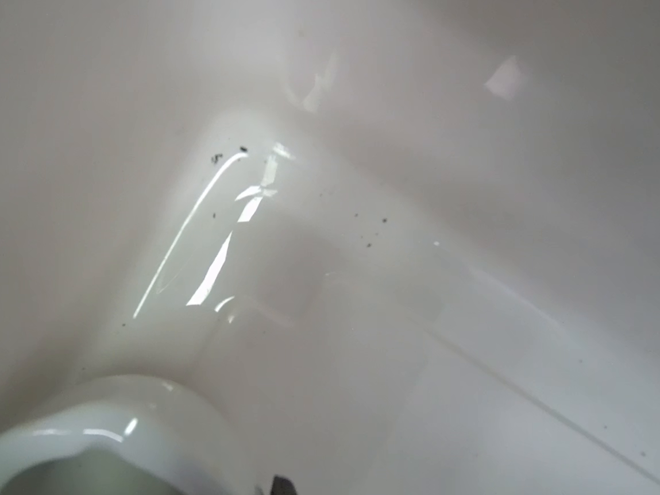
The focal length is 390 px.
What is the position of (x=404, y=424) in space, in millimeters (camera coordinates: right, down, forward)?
(20, 49, 119)

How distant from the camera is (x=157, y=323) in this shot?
0.336ft

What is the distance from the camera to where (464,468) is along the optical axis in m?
0.123

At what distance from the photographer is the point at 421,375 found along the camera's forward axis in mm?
119

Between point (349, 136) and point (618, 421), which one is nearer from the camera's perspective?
point (349, 136)

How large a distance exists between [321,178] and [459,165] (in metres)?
0.037

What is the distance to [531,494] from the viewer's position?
128mm

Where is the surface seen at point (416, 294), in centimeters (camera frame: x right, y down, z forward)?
(2.3, 1.3, 11.7)

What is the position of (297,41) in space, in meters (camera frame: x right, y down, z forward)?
(-0.009, -0.048, 0.101)

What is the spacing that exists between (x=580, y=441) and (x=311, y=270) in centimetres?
9.2

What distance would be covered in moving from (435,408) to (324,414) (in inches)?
1.28

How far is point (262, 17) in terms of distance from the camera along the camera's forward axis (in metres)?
0.098

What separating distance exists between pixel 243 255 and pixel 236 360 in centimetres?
2.9

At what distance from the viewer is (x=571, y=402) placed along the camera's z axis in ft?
0.419

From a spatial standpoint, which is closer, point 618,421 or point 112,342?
point 112,342

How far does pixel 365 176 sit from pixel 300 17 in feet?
0.133

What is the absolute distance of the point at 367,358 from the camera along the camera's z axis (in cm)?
11.6

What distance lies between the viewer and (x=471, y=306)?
0.120 metres

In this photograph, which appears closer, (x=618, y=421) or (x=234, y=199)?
(x=234, y=199)

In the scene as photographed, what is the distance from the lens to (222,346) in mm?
107

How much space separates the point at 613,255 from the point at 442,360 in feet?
0.171
